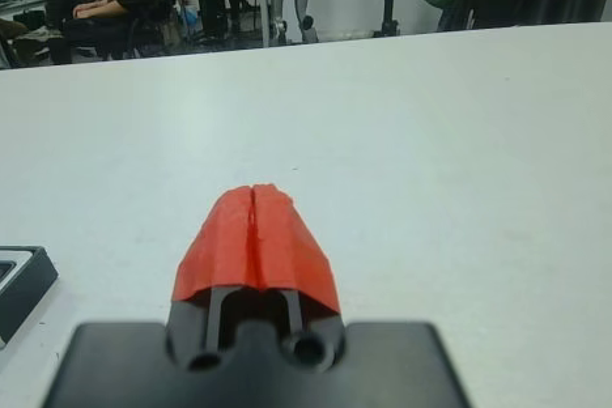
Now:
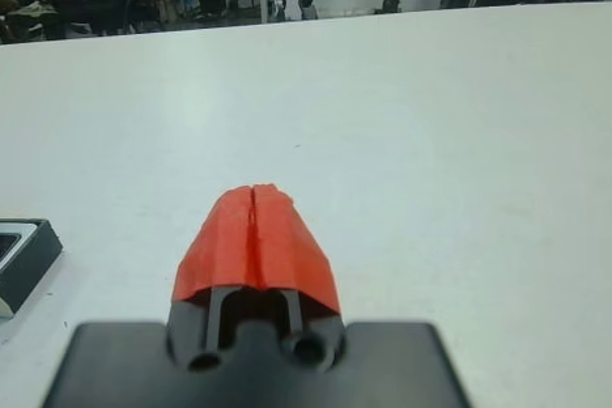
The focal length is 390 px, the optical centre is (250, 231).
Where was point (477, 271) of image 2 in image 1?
[480, 298]
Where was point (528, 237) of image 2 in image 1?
[532, 262]
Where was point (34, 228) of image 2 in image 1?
[29, 255]
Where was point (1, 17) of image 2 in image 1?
[9, 41]
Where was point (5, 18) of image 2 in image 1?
[13, 43]
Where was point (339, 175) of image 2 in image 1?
[338, 199]
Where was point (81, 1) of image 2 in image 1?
[87, 26]
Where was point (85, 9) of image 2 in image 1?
[91, 34]
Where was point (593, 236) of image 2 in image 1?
[597, 261]
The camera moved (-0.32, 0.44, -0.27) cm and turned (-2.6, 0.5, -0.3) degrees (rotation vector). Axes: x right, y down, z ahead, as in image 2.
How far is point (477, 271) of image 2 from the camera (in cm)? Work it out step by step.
Same point in image 1: (480, 298)
Lens distortion: small
Corrected for the turn = (480, 298) rotated by (2.6, -0.5, 0.3) degrees = (474, 281)
Shift in y = 281 - 271 = 10 px
Pixels from centre = 281 - 231 = 50 px
Depth = (focal length × move down - pixels from centre × move ahead) / shift = (390 × 0.44 - 50 × (-0.27)) / 10 = (171.6 - (-13.5)) / 10 = 185.1 / 10 = 18.5 cm
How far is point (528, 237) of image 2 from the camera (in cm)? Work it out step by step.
Same point in image 1: (532, 262)
Lens distortion: small
Corrected for the turn = (532, 262) rotated by (2.6, -0.5, 0.3) degrees = (526, 246)
Shift in y = 246 - 237 = 9 px, too small to triangulate
Depth ≈ 19.1 cm
